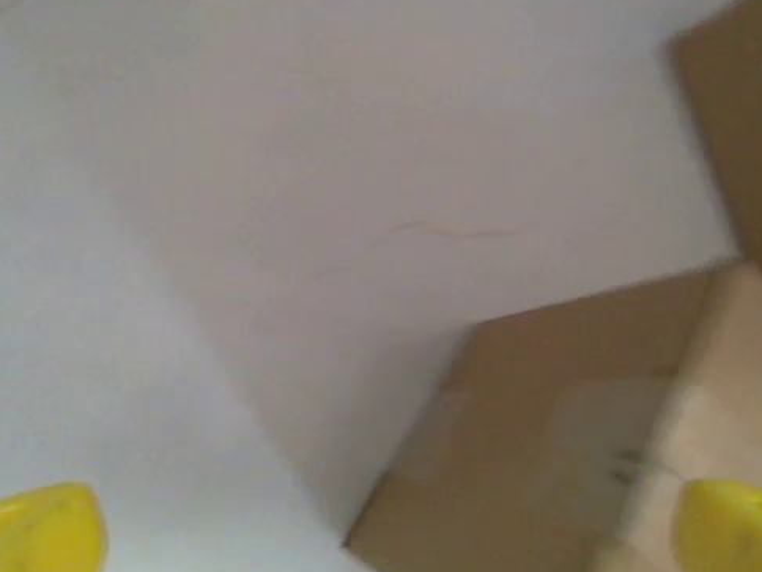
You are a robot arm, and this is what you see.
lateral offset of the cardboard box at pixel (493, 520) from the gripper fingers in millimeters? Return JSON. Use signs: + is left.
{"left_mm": -34}
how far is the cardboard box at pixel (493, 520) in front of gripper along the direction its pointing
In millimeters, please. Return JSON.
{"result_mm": 73}
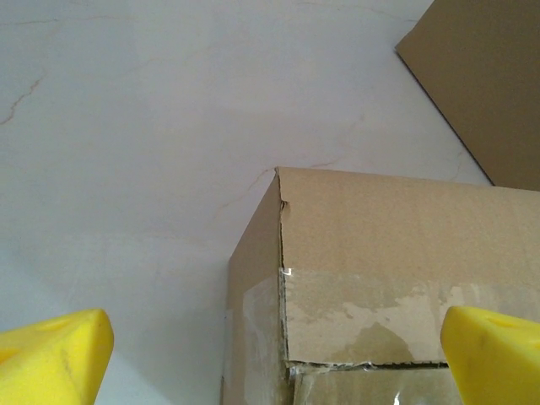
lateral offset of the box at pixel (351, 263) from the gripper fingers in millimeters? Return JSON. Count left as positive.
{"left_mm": -26}
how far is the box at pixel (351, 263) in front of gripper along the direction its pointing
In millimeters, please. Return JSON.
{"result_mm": 25}
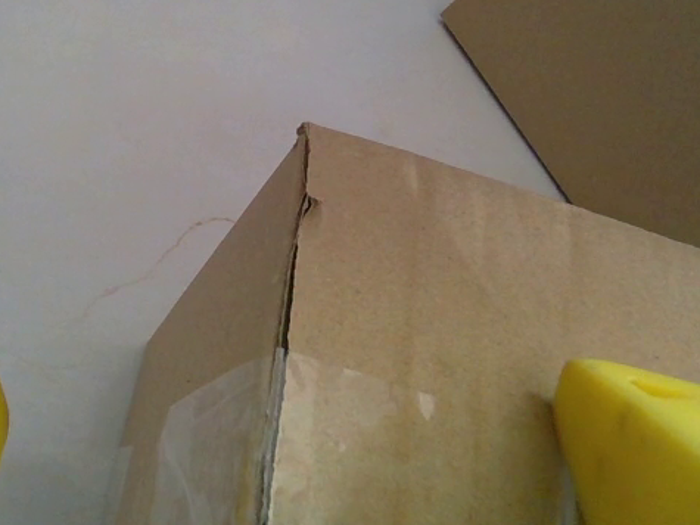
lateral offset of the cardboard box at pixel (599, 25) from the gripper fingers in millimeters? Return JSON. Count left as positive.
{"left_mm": -173}
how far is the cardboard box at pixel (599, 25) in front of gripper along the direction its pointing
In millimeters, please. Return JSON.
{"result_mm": 242}
